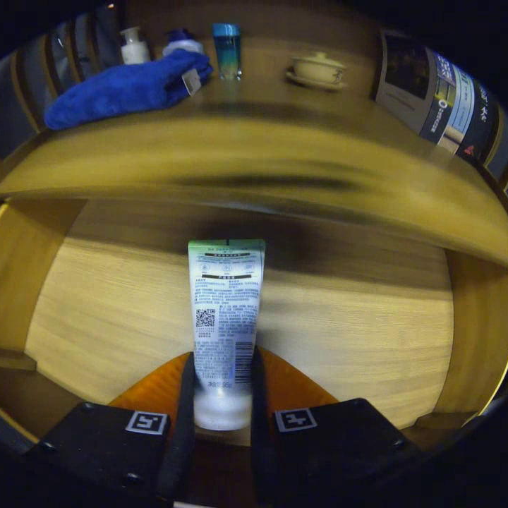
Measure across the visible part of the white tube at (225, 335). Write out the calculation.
Real size ≈ 3.4 cm
Endpoints: (193, 335), (255, 335)
Size in the image = 255 - 193 = 62 px
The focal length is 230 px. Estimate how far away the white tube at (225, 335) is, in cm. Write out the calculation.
Depth = focal length · real size / size in the image = 230 · 3.4 / 62 = 12.6 cm
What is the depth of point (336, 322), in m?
0.203
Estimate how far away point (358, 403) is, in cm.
6.1
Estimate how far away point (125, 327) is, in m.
0.217
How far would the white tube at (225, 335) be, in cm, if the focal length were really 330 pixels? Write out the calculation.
Depth = focal length · real size / size in the image = 330 · 3.4 / 62 = 18.1 cm
